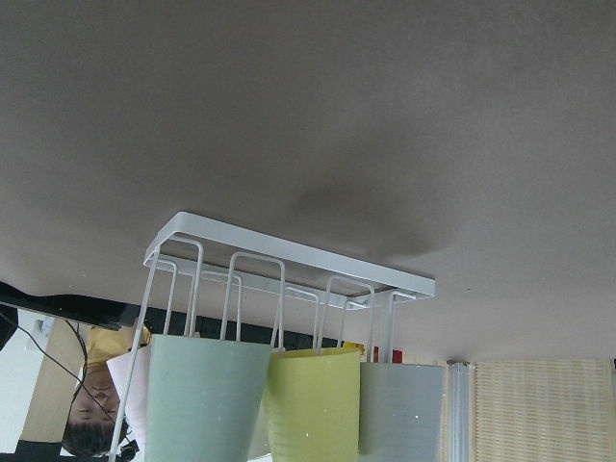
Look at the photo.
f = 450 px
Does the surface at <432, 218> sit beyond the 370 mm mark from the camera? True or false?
False.

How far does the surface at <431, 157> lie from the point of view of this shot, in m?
Approximately 0.196 m.

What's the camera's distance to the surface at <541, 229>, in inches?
Approximately 10.2 in.

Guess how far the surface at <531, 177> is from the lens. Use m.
Approximately 0.203 m.

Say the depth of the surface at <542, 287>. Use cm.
Approximately 37.1 cm.

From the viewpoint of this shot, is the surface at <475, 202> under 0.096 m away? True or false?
False.

